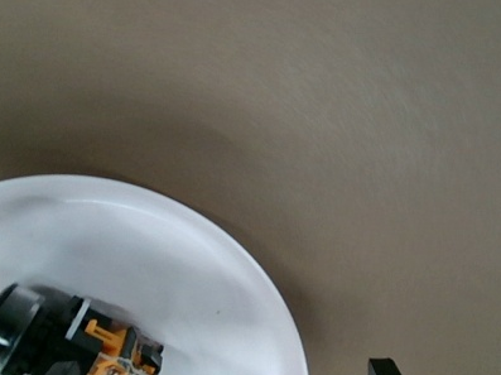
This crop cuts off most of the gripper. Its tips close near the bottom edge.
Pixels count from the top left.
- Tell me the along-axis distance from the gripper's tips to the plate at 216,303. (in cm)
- 4cm
